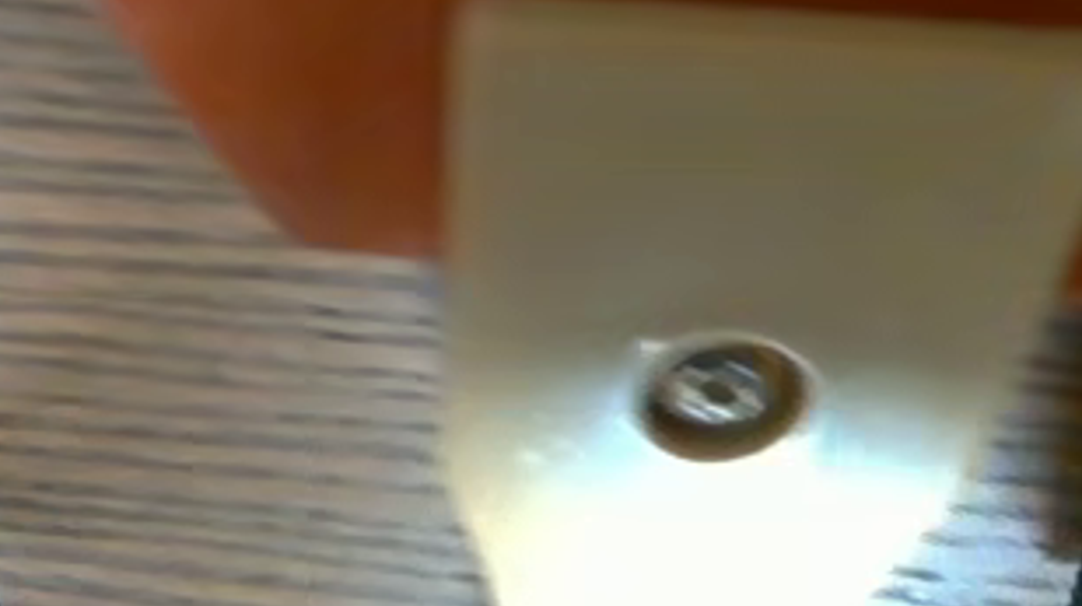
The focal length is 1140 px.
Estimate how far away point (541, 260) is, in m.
0.061
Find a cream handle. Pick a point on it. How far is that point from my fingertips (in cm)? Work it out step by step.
Where the fingertips would meet: pixel (516, 557), depth ≈ 9.5 cm
Cream handle: pixel (779, 215), depth ≈ 5.9 cm
Ahead = object depth − fingertip depth = 5.9 − 9.5 = -3.6 cm
Right of the fingertips ≈ 1.4 cm
Down from the fingertips ≈ -3.1 cm
Total distance = √(ahead² + right² + down²) = √((-3.6)² + 1.4² + (-3.1)²) = 5.0 cm
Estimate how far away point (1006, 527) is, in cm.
9.7
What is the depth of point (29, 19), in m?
0.073
